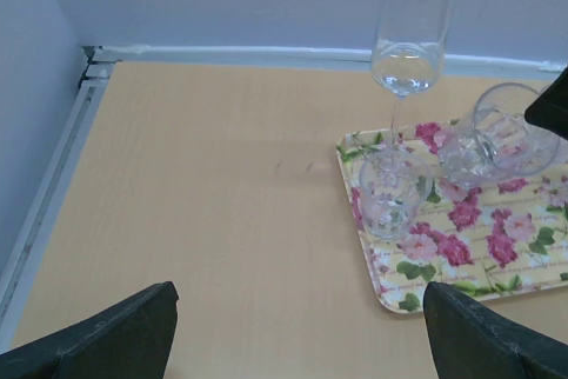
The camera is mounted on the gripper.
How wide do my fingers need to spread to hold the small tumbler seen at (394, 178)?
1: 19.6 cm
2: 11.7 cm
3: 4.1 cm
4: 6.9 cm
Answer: 4
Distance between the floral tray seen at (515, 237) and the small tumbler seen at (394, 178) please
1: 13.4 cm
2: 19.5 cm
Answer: 1
